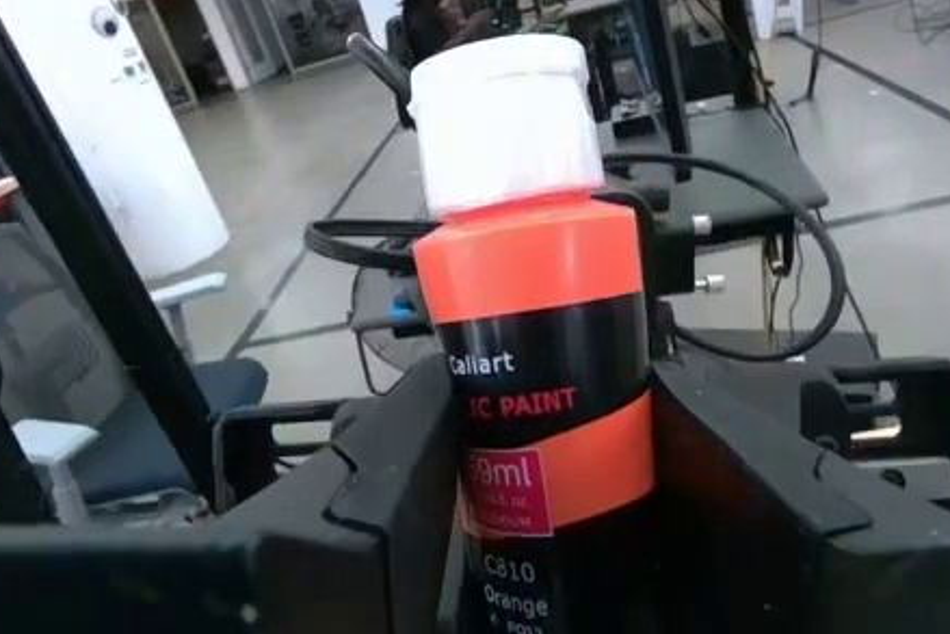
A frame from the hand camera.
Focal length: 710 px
Question: Can you confirm whether the white cap at pixel (498, 91) is wider than 0.01 m? Return a boolean.
Answer: True

Question: From the orange bottle at pixel (526, 262), is the white cap at pixel (498, 91) down or up in the frame?
Answer: Up

